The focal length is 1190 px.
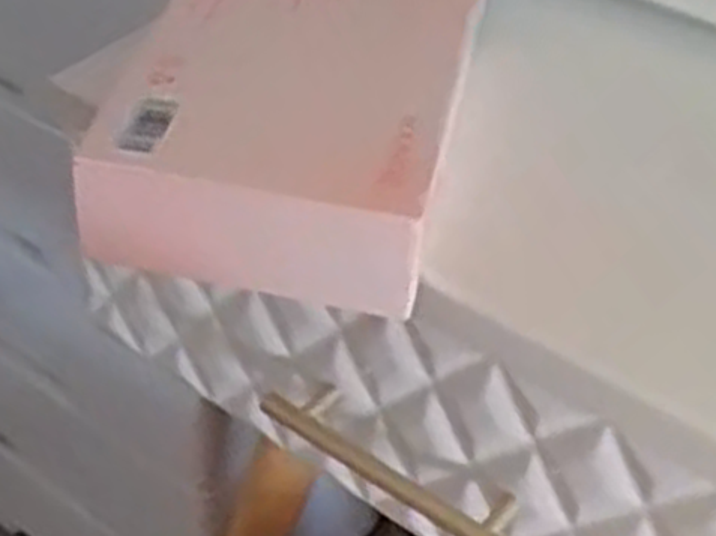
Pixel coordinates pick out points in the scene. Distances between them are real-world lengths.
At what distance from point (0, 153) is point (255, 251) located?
0.529 metres

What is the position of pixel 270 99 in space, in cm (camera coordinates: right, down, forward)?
(-3.6, -7.0, 49.4)

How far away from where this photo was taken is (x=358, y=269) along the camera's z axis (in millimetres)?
440

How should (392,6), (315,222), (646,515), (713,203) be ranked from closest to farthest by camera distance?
1. (315,222)
2. (646,515)
3. (392,6)
4. (713,203)

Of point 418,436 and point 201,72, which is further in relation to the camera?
point 418,436

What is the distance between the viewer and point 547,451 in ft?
1.613

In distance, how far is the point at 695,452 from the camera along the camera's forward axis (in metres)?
0.435

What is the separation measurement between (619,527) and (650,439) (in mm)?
58

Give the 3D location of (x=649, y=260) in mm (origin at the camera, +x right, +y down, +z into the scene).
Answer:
(146, -4, 610)

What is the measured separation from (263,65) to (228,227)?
3.69 inches

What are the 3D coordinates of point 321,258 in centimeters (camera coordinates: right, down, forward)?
(-1.3, -0.3, 43.9)

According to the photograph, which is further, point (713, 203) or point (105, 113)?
point (713, 203)

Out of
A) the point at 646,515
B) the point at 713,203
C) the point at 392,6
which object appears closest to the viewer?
the point at 646,515

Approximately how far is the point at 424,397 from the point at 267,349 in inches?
3.61

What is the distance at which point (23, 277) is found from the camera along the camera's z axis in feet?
3.460

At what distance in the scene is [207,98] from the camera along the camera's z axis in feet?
1.566

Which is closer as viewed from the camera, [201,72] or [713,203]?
[201,72]

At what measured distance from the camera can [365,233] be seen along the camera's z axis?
423mm

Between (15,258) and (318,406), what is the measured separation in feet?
1.860

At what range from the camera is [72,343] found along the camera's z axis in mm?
1086

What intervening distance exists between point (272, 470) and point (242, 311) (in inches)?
10.83

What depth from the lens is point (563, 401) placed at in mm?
460

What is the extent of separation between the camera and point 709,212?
1.990 ft
